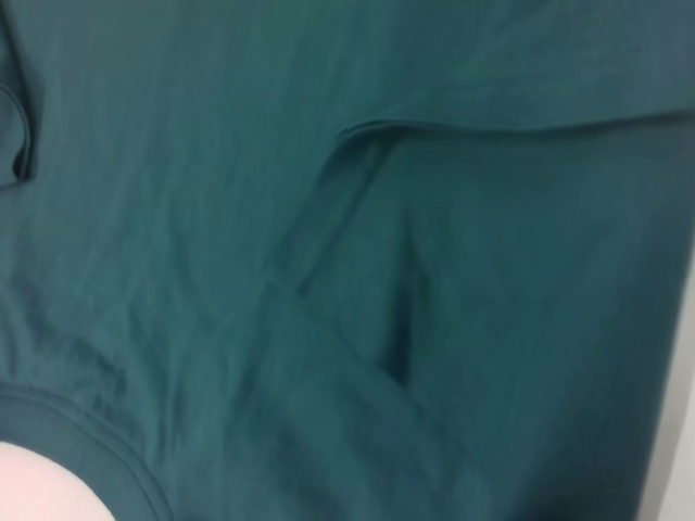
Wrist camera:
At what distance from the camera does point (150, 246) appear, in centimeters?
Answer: 30.3 centimeters
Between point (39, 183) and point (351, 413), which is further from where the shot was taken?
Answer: point (39, 183)
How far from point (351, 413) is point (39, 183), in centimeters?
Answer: 23.0 centimeters
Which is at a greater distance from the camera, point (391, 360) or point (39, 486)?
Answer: point (39, 486)
